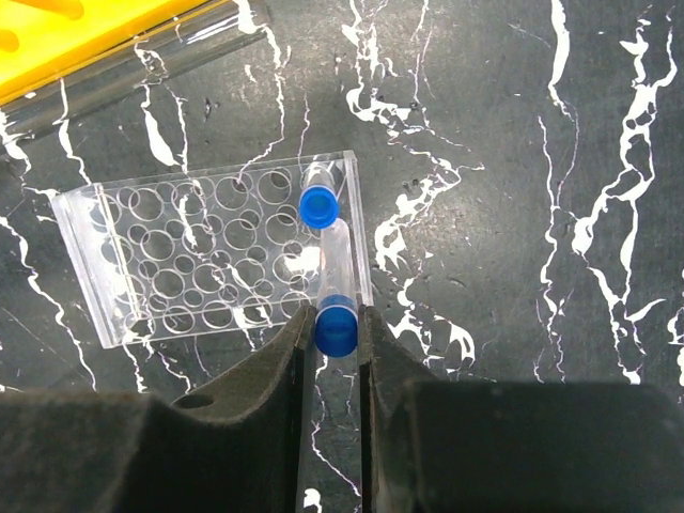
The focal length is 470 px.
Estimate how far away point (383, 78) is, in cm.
22.0
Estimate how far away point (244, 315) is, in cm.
25.8
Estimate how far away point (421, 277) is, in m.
0.255
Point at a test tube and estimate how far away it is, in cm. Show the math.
Position in the image: (317, 207)
Edge pixels: (300, 196), (335, 196)
Apparent span = 335 - 300 = 35 px
Actual span ≈ 1.2 cm
Depth = focal length · actual span / apparent span = 470 · 1.2 / 35 = 16.1 cm
